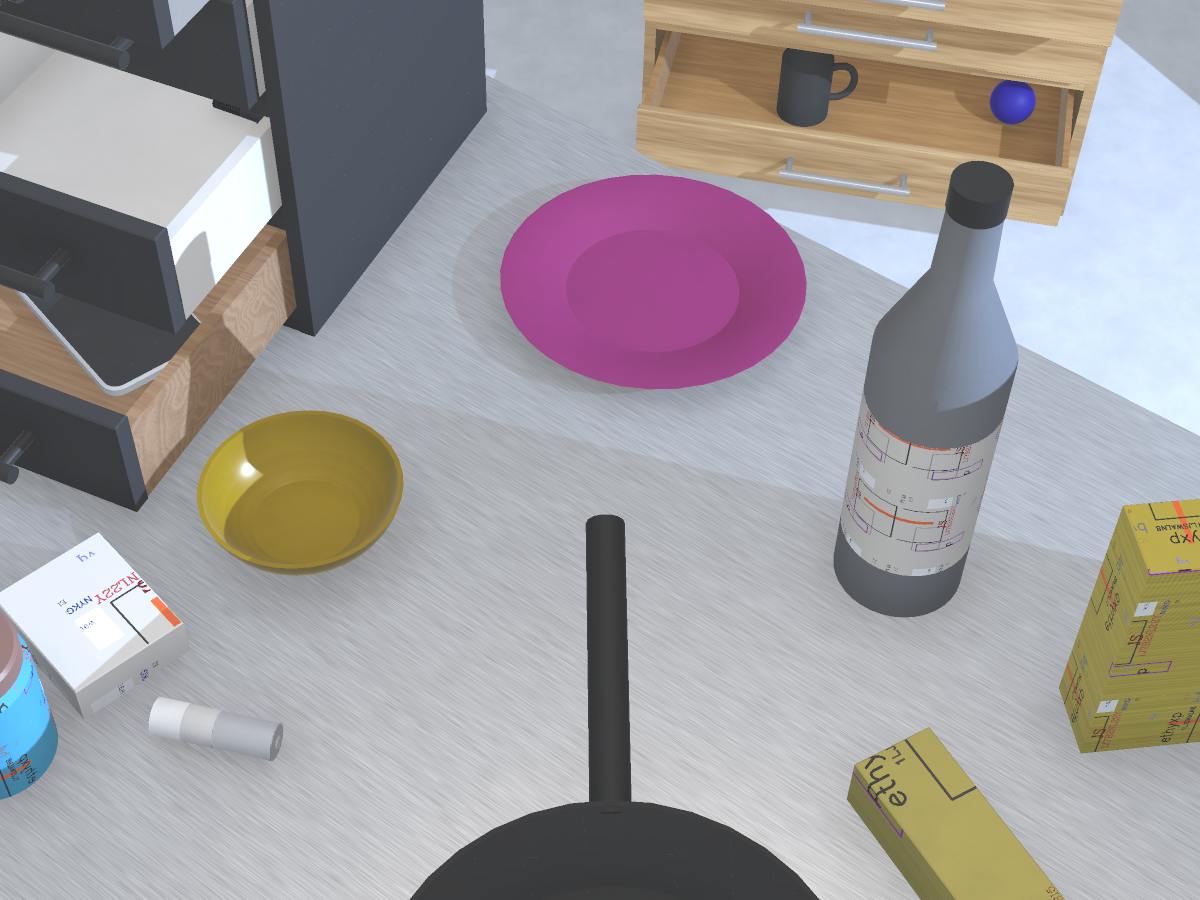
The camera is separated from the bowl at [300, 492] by 1170 mm.
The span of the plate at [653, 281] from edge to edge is 203 mm.
